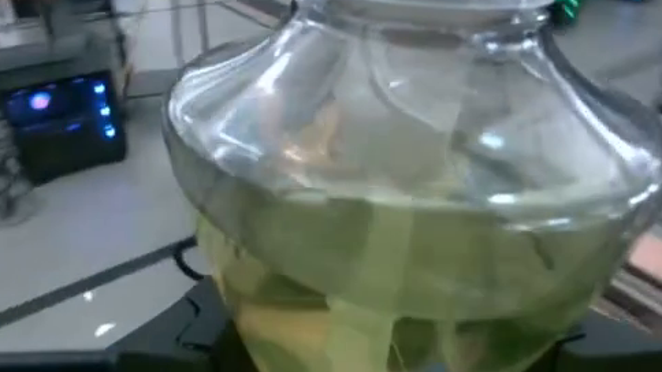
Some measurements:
(1) Find the depth of the spot at (x=89, y=49). [feet] Tell me briefly.
Solution: Depth: 7.3 ft.
(2) i need the depth for the spot at (x=155, y=51)
[feet] Tell me briefly.
Solution: I'd say 11.2 ft.
(3) which is nearer, the spot at (x=164, y=164) or the spot at (x=203, y=337)
Tell me briefly.
Solution: That's the spot at (x=203, y=337).
(4) I need to know: is the spot at (x=138, y=274) over 2 ft from the camera? Write 1 for yes and 0 for no.
Solution: 1
(5) Distance from the spot at (x=155, y=51) to the spot at (x=18, y=162)? [feet] Tell me briefly.
Solution: Approximately 5.4 ft.
